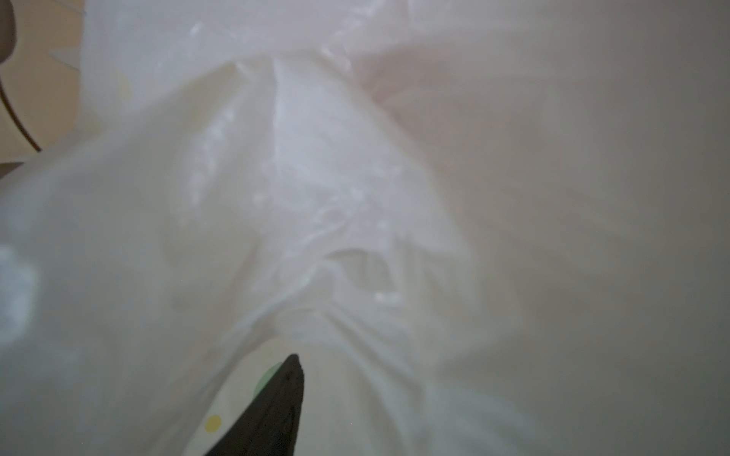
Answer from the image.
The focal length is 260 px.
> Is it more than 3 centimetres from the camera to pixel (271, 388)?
yep
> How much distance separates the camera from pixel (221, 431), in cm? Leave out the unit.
16.7
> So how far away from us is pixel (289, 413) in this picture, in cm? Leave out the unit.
8.4
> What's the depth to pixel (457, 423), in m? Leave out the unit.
0.097
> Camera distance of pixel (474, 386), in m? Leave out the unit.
0.101
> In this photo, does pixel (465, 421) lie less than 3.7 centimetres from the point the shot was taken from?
nope
